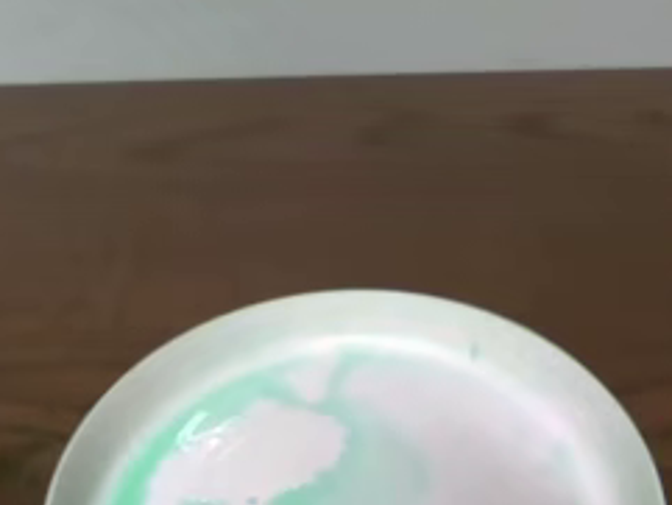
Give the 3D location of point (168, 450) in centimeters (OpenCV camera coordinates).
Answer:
(-5.9, 6.9, 31.9)

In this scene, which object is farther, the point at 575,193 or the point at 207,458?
the point at 575,193

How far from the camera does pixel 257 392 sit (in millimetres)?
340

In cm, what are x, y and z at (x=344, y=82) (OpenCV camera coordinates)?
(0.5, -11.6, 60.9)

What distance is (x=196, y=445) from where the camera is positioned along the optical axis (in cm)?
32.2

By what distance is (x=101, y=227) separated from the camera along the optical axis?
46.5 cm

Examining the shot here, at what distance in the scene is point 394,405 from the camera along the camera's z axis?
0.332 meters

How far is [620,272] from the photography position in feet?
1.366

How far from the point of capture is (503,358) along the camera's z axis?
13.04 inches

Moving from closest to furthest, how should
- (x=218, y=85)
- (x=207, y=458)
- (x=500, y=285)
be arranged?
(x=207, y=458)
(x=500, y=285)
(x=218, y=85)

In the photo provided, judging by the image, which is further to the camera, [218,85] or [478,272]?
[218,85]

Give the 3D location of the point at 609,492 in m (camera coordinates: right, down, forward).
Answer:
(0.084, 0.074, 0.289)

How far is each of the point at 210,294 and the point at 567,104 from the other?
0.275 metres

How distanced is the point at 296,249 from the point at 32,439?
156 mm

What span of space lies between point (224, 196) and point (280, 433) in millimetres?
194

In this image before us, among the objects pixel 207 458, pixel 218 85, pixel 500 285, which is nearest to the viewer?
pixel 207 458

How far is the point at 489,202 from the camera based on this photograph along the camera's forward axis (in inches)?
18.59

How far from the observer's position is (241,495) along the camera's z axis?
304mm

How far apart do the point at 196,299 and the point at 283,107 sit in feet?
0.671

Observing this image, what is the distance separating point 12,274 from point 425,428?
222 mm

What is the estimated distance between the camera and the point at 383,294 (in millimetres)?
351

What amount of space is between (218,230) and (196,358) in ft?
0.431
